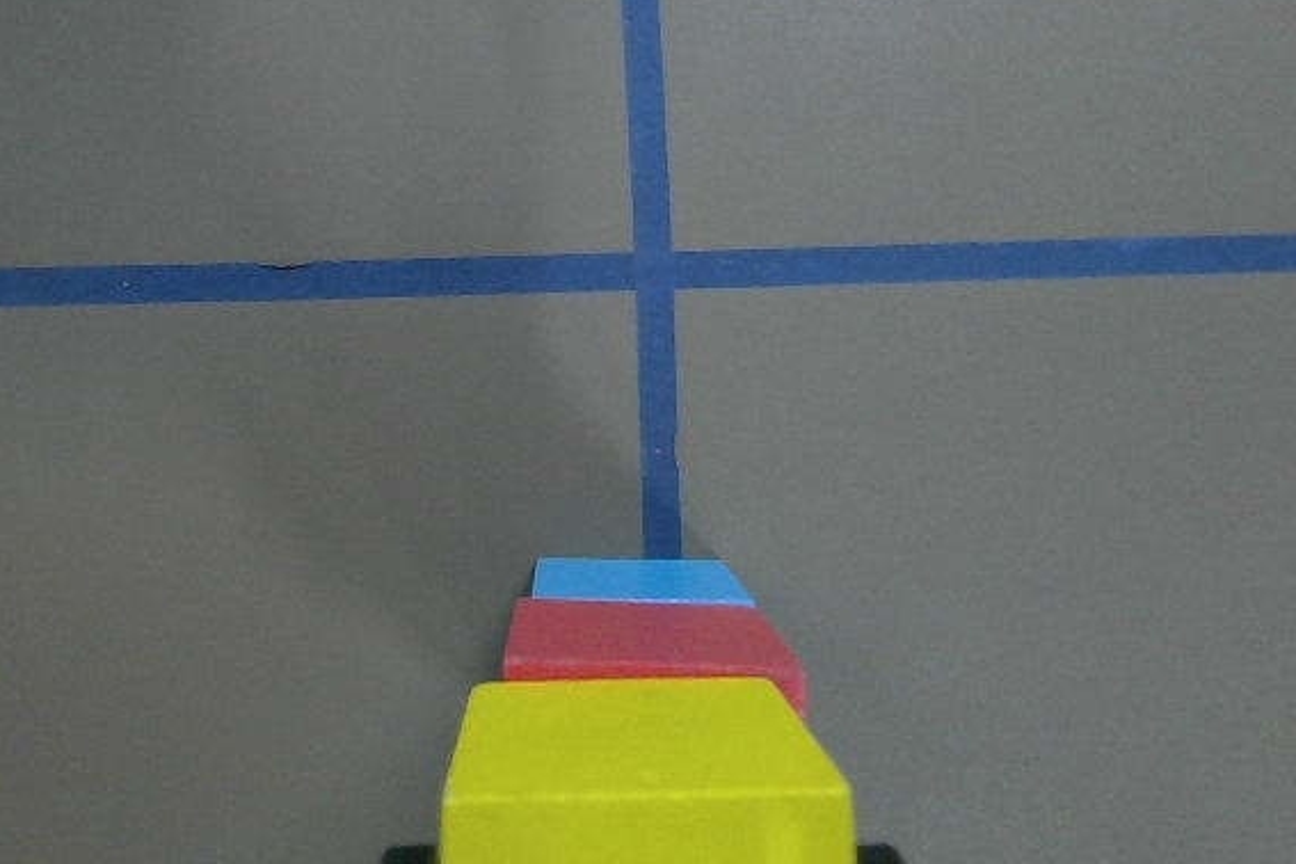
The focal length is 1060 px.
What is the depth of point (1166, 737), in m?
0.272
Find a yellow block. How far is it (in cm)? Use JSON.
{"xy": [680, 771], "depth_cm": 14.2}
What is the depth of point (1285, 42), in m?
0.280
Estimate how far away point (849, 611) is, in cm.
27.3
